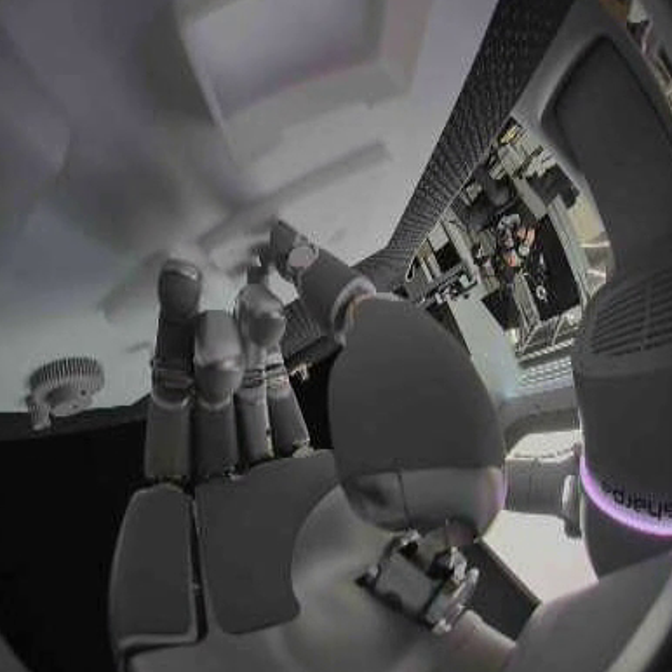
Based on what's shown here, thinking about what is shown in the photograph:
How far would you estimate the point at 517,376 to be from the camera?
342.2 centimetres

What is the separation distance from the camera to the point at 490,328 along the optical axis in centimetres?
339.1

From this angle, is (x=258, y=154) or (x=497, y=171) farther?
(x=497, y=171)

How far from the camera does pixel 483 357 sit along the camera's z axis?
343.4 centimetres

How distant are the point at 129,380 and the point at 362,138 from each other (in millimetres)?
267

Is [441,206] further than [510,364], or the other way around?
[510,364]

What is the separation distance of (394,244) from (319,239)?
183 mm

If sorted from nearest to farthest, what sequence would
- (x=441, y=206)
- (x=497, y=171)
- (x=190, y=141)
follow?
(x=190, y=141) < (x=441, y=206) < (x=497, y=171)

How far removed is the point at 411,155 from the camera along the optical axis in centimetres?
13.8

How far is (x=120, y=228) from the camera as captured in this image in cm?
6.5

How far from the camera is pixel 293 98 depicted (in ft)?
0.215

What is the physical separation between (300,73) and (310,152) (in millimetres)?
37

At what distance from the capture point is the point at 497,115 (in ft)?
0.471

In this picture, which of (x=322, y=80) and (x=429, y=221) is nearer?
(x=322, y=80)

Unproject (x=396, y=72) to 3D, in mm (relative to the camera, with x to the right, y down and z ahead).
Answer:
(27, -84, 69)

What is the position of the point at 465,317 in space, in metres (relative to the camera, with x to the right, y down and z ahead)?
(2.045, -0.206, 3.380)

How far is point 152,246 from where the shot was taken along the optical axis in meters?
0.085

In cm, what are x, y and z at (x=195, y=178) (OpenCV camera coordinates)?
(-5.5, -5.0, 7.3)

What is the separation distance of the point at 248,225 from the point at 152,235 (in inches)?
1.88

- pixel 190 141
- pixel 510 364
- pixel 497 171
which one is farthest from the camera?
pixel 510 364

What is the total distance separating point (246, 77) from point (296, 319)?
308 millimetres

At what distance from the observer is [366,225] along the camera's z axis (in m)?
0.192

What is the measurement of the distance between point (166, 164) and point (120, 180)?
0.057 ft
